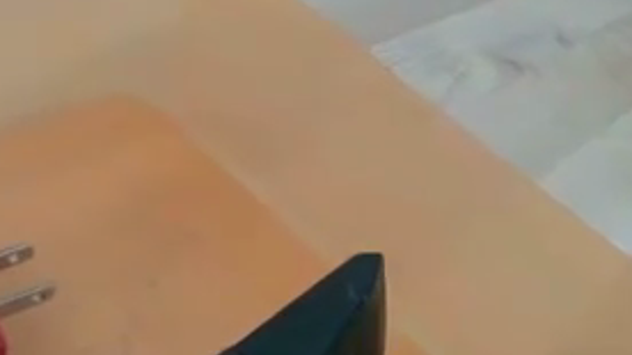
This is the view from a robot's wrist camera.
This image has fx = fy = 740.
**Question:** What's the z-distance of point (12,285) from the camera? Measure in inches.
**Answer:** 8.1 in

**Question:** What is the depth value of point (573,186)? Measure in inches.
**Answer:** 11.4 in

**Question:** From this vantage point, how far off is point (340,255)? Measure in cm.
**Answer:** 23.7 cm

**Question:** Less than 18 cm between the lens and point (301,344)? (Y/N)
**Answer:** Y

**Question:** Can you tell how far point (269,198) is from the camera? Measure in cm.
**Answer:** 24.8 cm

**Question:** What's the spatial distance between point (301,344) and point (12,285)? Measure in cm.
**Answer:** 14.9 cm

